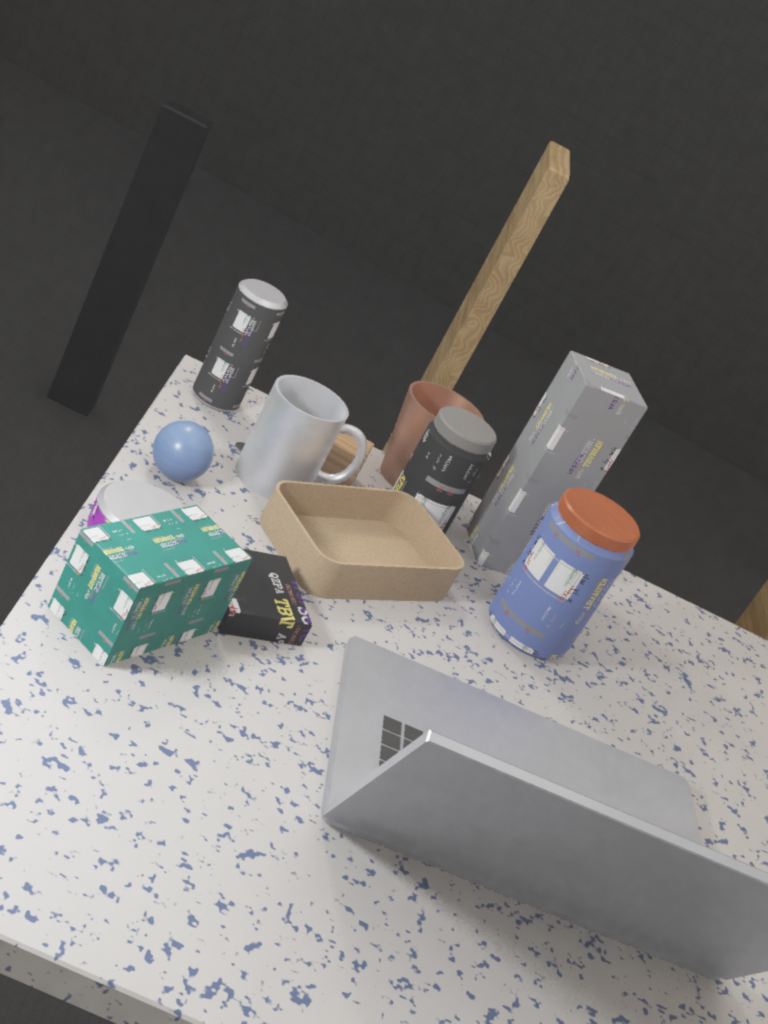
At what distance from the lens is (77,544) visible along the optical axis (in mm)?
1047

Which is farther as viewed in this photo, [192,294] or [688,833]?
[192,294]

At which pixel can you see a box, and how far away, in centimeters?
[267,603], 116.9 centimeters

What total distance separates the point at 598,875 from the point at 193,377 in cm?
75.2

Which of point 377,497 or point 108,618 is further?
point 377,497

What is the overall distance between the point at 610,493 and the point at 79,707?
3.096 meters

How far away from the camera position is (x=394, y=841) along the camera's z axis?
101.8cm

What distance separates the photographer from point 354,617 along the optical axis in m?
1.260

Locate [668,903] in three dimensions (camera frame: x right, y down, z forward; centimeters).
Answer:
(19.4, 26.7, 96.1)

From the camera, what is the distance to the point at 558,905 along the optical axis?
1.034 meters

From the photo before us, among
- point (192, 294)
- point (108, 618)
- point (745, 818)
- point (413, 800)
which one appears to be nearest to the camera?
point (413, 800)

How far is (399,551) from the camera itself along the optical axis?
1.386m

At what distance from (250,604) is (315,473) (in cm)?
24.2

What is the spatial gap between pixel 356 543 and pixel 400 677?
20.4cm

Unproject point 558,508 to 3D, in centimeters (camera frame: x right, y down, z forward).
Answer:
(16.1, -0.3, 130.2)

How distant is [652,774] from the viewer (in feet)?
4.096

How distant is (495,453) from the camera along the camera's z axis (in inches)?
151.19

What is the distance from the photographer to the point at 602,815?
33.81 inches
